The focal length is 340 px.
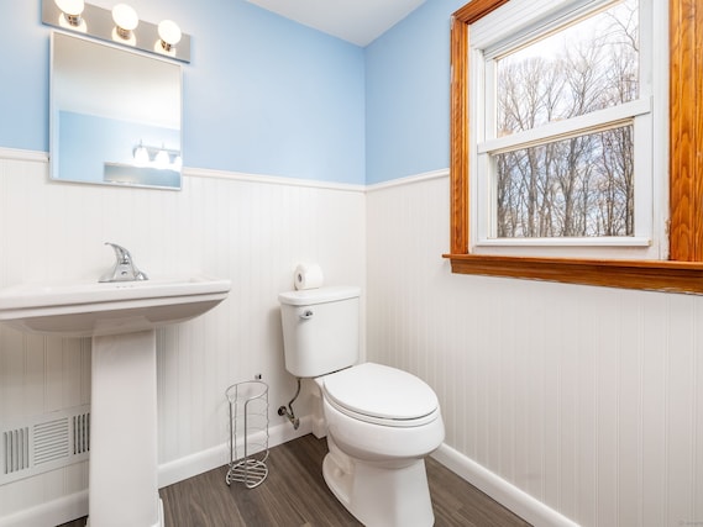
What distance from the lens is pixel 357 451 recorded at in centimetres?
115

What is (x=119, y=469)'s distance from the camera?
1110 millimetres

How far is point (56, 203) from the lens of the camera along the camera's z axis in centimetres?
123

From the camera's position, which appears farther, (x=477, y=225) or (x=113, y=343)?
(x=477, y=225)

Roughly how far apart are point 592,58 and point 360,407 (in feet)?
4.71

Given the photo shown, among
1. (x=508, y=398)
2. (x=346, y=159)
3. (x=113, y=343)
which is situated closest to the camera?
(x=113, y=343)

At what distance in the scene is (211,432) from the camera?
61.6 inches

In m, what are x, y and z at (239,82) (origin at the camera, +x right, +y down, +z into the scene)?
(-0.54, -0.87, 1.62)

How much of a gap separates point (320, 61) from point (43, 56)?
3.94 feet

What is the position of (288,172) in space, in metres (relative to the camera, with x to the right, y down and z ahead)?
(-0.33, -0.48, 1.77)

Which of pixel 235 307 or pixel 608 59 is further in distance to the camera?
pixel 235 307

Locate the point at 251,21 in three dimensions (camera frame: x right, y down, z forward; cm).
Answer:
(-49, -117, 164)

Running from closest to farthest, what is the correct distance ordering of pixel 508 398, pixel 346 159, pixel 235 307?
pixel 508 398 < pixel 235 307 < pixel 346 159

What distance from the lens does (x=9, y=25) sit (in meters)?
1.16

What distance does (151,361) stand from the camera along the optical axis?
45.6 inches

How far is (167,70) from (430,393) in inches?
66.2

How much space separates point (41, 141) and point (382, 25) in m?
1.65

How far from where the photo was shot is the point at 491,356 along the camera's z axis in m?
1.41

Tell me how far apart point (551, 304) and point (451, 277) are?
0.43 meters

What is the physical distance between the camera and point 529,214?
4.48 feet

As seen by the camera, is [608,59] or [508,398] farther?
[508,398]

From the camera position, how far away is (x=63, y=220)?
1244 millimetres

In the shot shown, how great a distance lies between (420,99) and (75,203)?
5.09 ft
